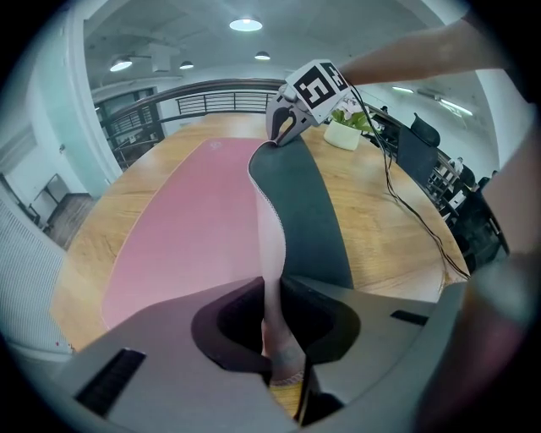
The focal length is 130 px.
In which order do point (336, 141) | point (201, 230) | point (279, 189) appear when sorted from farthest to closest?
1. point (336, 141)
2. point (279, 189)
3. point (201, 230)

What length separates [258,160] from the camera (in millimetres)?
212

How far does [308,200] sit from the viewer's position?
0.155m

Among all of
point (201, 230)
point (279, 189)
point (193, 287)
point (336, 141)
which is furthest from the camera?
point (336, 141)

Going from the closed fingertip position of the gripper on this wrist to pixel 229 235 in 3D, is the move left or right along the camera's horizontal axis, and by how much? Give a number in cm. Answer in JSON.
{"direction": "left", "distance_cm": 5.3}

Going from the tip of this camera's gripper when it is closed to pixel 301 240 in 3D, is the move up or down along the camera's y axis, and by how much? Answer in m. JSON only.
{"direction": "up", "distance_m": 0.026}

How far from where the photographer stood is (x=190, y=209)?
0.144 metres

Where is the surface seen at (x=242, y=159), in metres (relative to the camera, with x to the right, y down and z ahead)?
(-0.053, -0.100, 0.218)

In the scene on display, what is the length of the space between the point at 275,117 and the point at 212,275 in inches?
11.66

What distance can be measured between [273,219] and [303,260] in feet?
0.175

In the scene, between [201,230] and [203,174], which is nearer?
[201,230]

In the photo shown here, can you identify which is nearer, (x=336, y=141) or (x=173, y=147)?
(x=173, y=147)

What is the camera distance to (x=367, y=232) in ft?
0.512

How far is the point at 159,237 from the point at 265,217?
132mm

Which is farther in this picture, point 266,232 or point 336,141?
point 336,141

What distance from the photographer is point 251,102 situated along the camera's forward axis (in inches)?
205.91

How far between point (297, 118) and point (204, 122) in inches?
20.45

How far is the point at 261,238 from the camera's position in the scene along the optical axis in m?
0.131

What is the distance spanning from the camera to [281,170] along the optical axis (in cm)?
19.4

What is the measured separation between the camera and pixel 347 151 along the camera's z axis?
392 mm

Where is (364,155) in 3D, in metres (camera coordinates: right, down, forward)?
(0.364, -0.231, 0.406)

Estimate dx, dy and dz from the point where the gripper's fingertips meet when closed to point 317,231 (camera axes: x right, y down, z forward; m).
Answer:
(0.043, -0.035, 0.027)

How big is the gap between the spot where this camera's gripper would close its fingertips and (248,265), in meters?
0.032

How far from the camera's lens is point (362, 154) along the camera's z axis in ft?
1.332

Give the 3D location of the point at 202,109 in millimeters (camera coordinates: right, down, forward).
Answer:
(-3799, -5808, 5359)

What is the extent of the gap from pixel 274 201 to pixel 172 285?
149 mm

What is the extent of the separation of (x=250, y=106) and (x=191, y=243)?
7.737m
